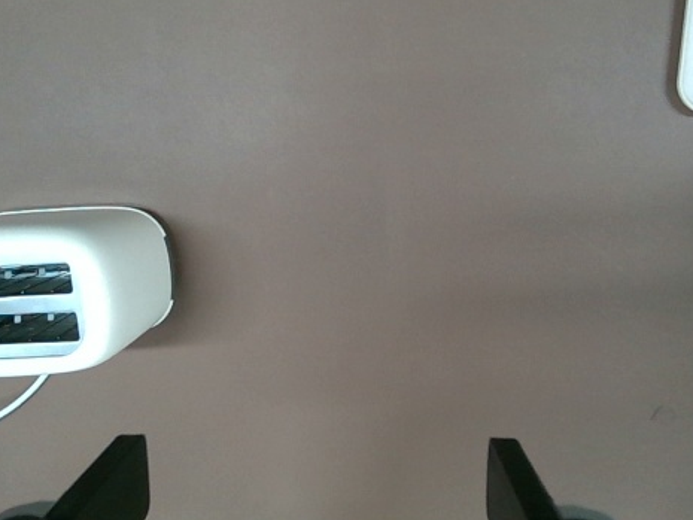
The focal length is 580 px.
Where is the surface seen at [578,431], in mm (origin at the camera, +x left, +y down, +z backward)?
(-267, 197, -660)

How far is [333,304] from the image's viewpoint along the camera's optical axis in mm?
641

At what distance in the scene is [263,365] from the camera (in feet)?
2.153

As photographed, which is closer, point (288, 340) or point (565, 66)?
point (565, 66)

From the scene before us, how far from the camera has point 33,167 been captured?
622mm

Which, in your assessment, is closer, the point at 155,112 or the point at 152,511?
the point at 155,112

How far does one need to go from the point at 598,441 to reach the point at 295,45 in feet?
1.820

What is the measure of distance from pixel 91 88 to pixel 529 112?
459 mm

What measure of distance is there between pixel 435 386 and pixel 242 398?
8.72 inches

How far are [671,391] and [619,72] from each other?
359 millimetres

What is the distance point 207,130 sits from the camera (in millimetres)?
609

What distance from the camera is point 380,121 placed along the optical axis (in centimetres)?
60.2

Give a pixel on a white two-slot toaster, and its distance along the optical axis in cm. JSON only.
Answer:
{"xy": [23, 291], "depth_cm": 52.0}

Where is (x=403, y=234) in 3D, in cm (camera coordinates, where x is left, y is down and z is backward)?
(-6.1, -2.7, -62.4)

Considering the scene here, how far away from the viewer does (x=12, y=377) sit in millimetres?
668

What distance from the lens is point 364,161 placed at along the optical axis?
0.610m

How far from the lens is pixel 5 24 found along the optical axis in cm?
59.5
